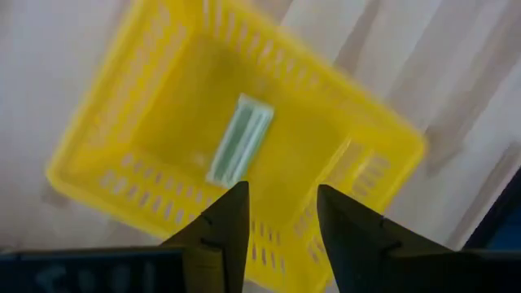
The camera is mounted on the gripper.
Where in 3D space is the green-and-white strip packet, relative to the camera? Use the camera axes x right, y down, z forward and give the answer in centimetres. -0.7, -2.0, 17.2
